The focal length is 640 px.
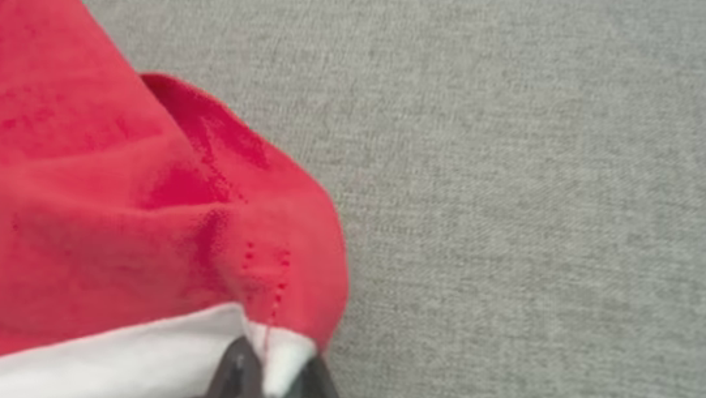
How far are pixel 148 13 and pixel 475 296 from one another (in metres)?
0.143

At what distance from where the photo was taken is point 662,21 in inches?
7.98

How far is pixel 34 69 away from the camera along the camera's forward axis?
0.498ft

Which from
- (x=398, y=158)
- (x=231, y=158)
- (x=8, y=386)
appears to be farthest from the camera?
(x=398, y=158)

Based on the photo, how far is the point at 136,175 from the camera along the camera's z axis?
0.129 m

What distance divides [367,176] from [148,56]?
0.082m

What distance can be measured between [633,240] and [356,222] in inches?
2.23

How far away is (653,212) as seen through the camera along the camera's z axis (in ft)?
0.490

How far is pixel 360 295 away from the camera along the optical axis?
5.22 inches

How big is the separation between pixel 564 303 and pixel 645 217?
0.030 m

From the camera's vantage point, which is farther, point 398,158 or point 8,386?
point 398,158

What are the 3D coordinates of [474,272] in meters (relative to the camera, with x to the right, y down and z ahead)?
(0.024, 0.015, 0.137)

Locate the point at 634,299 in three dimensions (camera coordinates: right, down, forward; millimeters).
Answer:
(54, 20, 133)

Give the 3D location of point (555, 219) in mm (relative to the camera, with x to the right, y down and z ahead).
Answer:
(43, 5, 147)

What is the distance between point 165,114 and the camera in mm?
141

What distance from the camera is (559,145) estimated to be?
16.4 centimetres

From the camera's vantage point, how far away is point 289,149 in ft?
0.534

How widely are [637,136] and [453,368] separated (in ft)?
0.259

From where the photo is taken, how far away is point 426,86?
0.590 feet

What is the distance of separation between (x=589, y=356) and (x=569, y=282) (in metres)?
0.017

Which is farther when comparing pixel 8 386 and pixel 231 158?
pixel 231 158

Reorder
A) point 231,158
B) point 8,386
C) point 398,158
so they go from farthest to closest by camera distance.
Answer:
1. point 398,158
2. point 231,158
3. point 8,386
